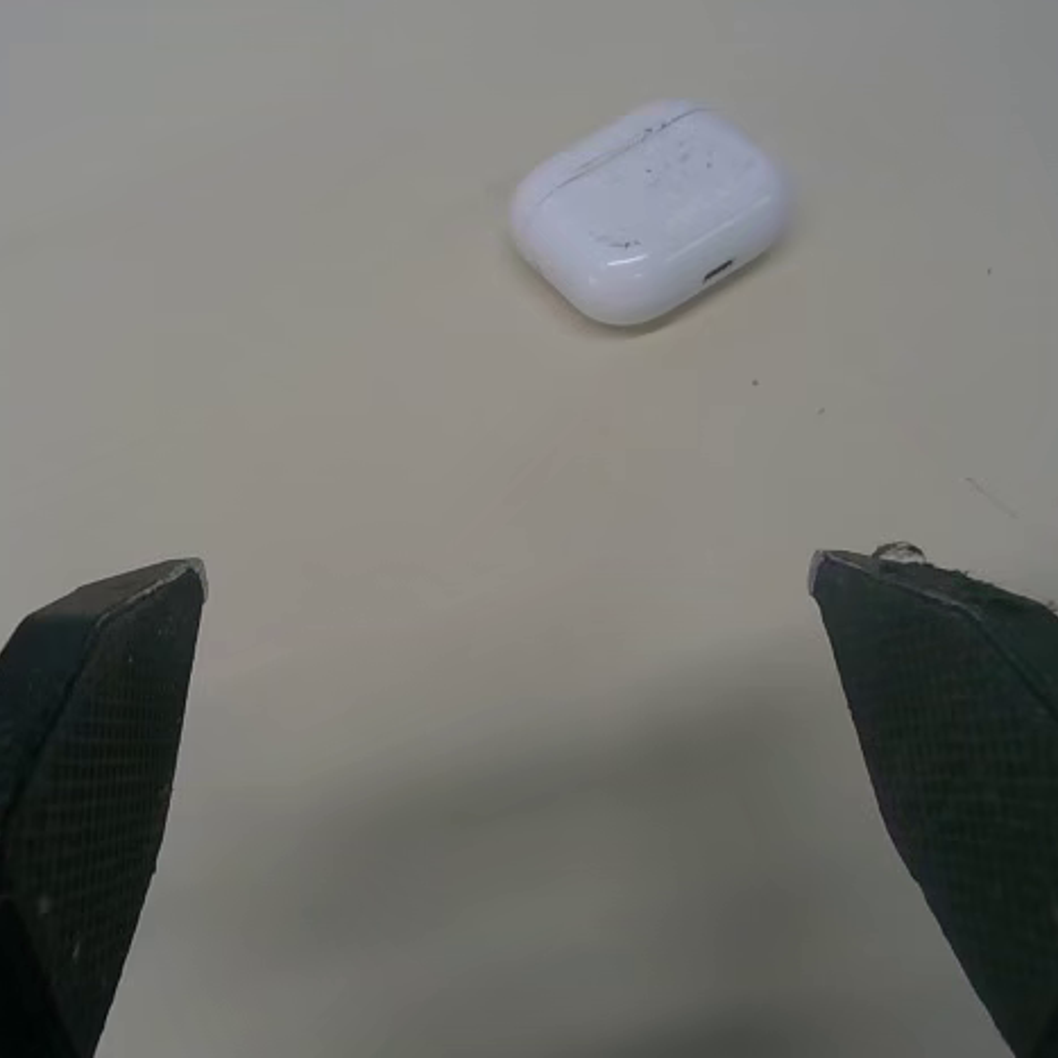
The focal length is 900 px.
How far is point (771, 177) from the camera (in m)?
0.16
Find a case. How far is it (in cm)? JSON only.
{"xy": [649, 207], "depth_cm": 16.0}
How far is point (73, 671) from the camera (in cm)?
6.8
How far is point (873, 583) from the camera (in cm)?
8.9
